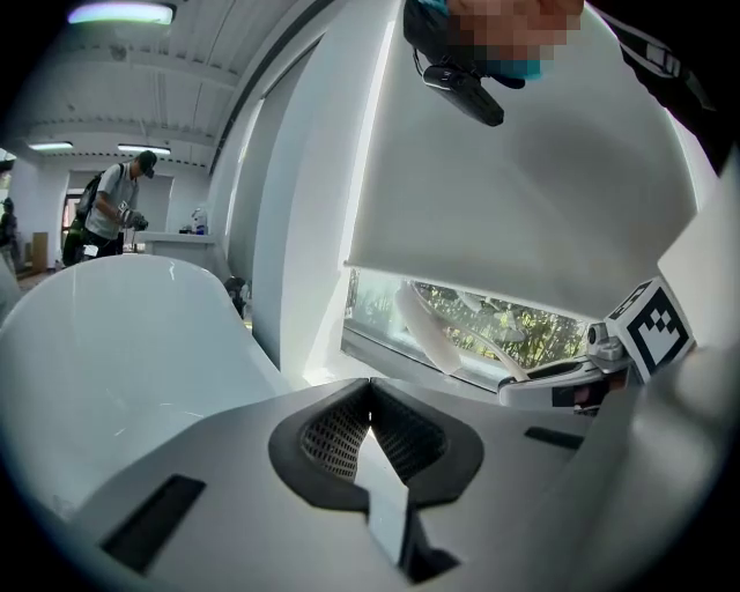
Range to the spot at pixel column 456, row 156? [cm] Somewhere near 30.4 cm.
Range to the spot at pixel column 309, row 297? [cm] Somewhere near 41.2 cm.
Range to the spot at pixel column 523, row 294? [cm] Somewhere near 24.1 cm.
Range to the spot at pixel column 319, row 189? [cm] Somewhere near 36.3 cm.
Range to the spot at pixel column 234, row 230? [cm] Somewhere near 150.0 cm.
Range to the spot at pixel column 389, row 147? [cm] Somewhere near 38.7 cm.
